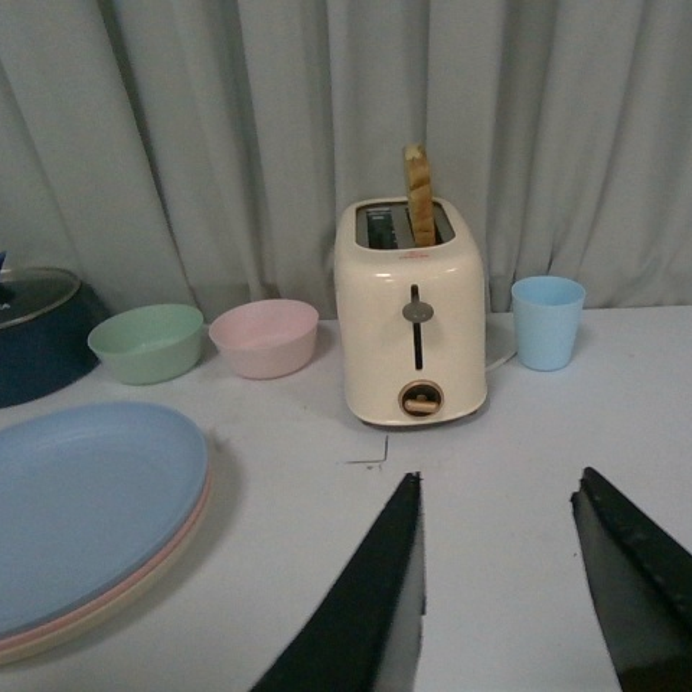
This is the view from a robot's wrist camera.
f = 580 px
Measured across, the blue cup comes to 7 cm.
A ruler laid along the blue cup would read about 11 cm.
